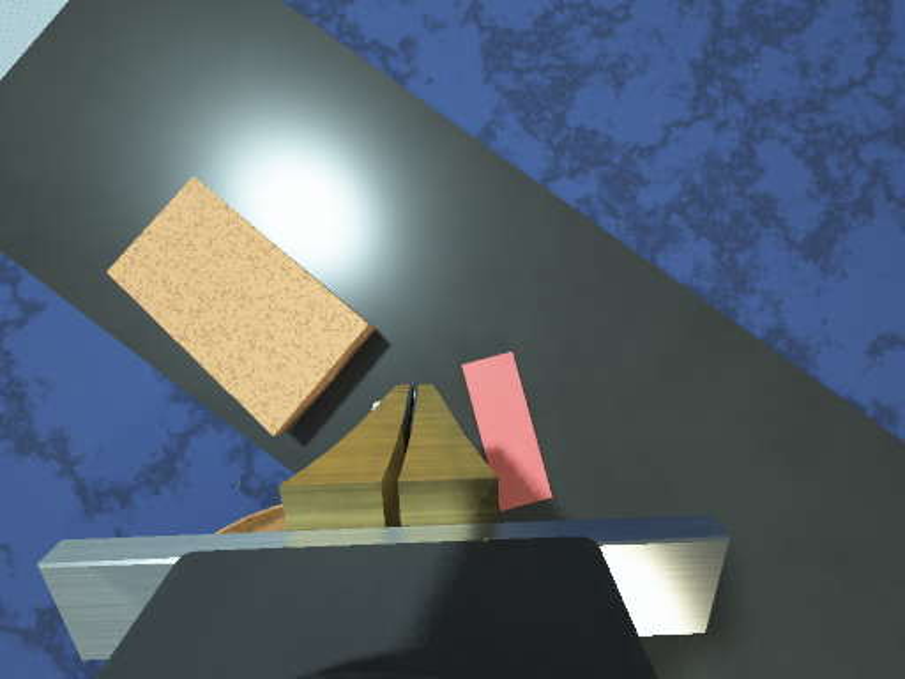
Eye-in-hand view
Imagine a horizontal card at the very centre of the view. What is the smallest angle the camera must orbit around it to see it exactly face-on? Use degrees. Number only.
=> 4
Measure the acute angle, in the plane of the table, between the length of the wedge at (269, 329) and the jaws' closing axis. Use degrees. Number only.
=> 41
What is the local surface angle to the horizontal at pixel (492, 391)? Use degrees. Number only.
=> 0
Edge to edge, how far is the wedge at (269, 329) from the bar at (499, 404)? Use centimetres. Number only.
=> 4.9
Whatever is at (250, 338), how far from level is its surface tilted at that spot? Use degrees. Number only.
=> 10
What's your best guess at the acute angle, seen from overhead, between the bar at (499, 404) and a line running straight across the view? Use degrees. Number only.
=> 75
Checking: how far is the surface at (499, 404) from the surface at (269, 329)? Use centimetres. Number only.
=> 12.0
